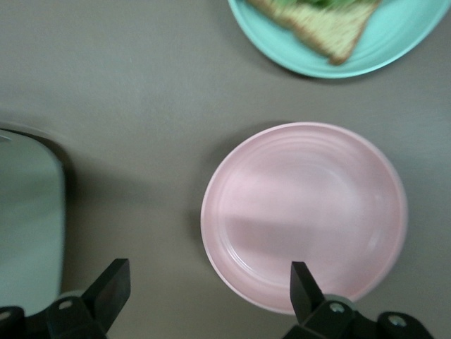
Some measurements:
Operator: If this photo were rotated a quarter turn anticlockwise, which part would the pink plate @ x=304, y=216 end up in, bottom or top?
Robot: Top
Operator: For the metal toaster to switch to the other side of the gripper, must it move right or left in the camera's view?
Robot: Right
